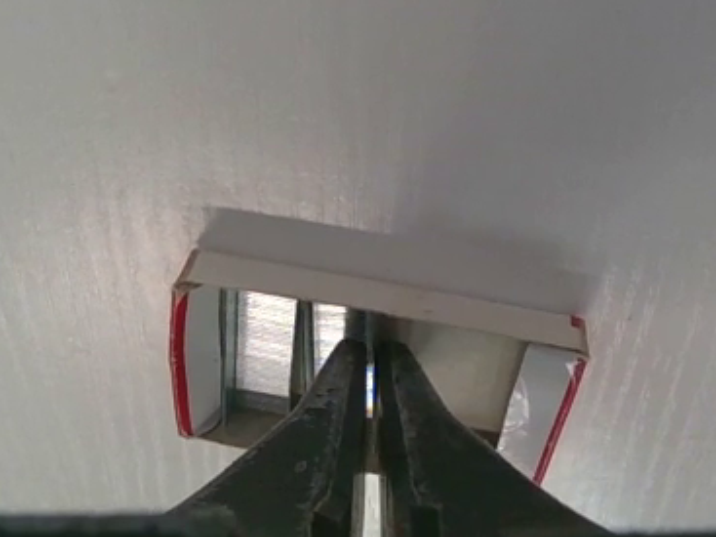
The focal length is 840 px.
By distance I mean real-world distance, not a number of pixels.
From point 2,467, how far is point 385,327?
4.07 inches

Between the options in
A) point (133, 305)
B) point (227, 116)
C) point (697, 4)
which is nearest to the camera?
point (697, 4)

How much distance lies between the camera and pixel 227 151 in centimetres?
13.1

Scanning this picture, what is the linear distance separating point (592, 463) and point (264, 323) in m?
0.07

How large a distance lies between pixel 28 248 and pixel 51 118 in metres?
0.03

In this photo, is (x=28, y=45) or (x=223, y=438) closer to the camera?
(x=28, y=45)

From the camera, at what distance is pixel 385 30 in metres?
0.12

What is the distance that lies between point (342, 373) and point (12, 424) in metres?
0.09

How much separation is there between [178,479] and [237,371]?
0.04 metres

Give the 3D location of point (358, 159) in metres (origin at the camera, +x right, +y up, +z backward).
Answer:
(0.000, 0.017, -0.128)

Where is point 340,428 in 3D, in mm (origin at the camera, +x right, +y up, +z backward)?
(-2, -19, -101)

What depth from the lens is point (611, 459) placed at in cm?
15.7

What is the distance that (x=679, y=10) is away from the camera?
108mm

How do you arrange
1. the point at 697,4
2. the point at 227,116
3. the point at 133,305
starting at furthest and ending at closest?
the point at 133,305, the point at 227,116, the point at 697,4

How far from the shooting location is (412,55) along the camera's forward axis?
117 millimetres

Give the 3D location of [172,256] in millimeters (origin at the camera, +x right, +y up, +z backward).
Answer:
(-32, 2, -145)

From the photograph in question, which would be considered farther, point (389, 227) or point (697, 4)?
point (389, 227)

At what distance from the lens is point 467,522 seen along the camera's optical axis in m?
0.07

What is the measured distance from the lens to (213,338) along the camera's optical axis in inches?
5.72

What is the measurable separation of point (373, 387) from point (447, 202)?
1.21 inches

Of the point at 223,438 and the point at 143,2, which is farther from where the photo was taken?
the point at 223,438

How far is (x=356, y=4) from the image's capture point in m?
0.11

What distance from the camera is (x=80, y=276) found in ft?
0.50
